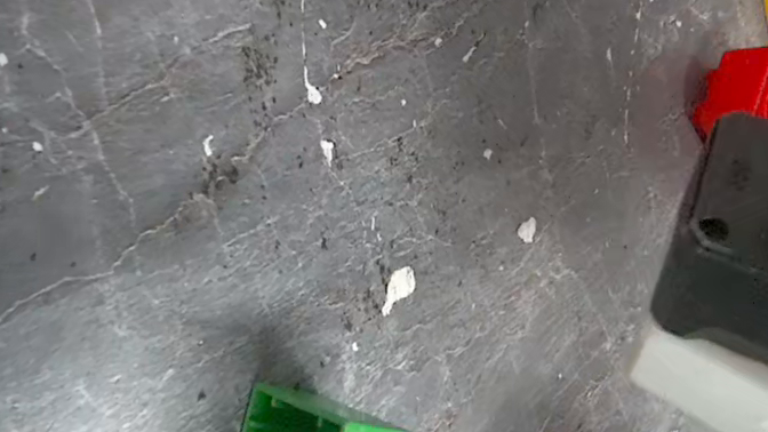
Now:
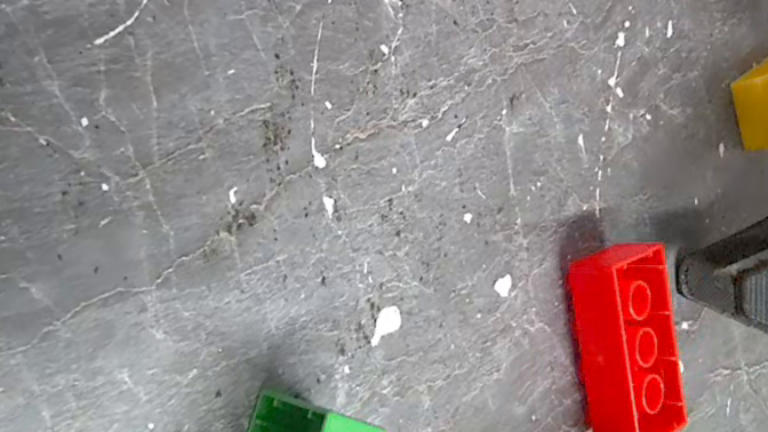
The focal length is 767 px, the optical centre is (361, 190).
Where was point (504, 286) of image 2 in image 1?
[528, 231]
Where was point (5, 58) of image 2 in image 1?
out of view
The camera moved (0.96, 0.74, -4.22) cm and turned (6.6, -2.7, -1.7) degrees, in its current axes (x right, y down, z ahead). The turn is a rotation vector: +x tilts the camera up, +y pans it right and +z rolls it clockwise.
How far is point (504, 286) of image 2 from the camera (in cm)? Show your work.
Match in image 1: (528, 231)
Lens distortion: small
With the camera's turn undone = (528, 231) rotated by (-6.6, 2.7, 1.7) degrees = (566, 327)
Disparity in x = 566 - 504 = 62 px
Pixels from centre = 566 - 361 = 205 px
Depth = (focal length · move right - pixels from centre · move ahead) / disparity = (767 · 0.96 - 205 · (-4.22)) / 62 = (736.32 - (-865.1)) / 62 = 1601.42 / 62 = 25.8 cm
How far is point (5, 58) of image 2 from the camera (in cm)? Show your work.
Match in image 1: out of view, so can't triangulate
Estimated depth ≈ 16.6 cm
